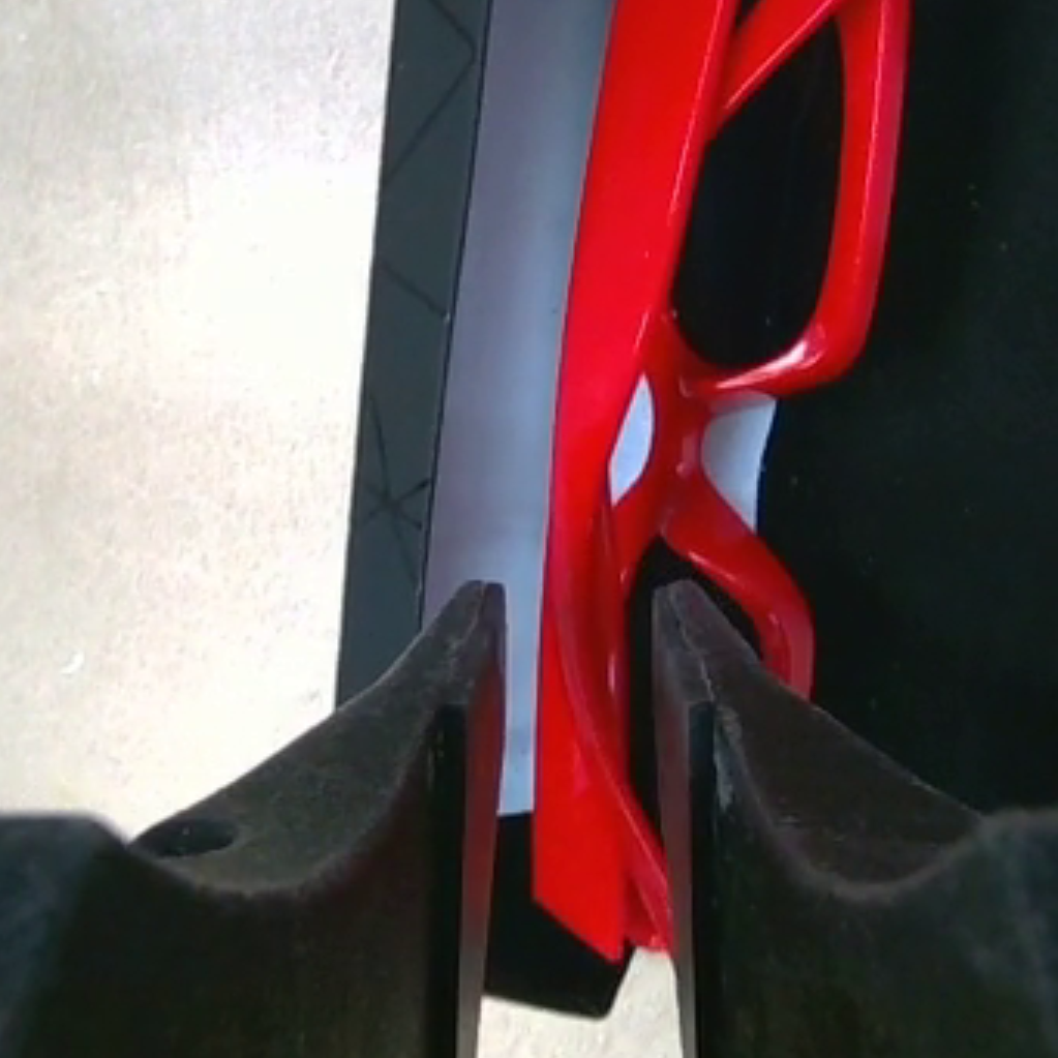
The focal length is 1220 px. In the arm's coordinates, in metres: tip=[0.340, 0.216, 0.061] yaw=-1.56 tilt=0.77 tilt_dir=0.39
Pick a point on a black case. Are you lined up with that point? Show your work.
Black case: pixel (963, 501)
Going straight down, the gripper lands at: (611, 582)
Offset right in the picture ≈ 0.043 m
Offset up in the picture ≈ 0.012 m
Picture right, in the arm's axes = (cos(yaw), sin(yaw)) = (cos(-1.56), sin(-1.56)) = (0.011, -1.000)
Picture up, in the arm's axes = (-sin(yaw), cos(yaw)) = (1.000, 0.011)
Move = offset right · picture right + offset up · picture up = 0.043 · (0.011, -1.000) + 0.012 · (1.000, 0.011) = (0.012, -0.043) m
Target = tip + move = (0.340, 0.216) + (0.012, -0.043) = (0.352, 0.173) m
Distance to move = √(0.012² + (-0.043)²) = 0.045 m
Lined up (within 0.02 m)? 0.045 ≥ 0.02, so no
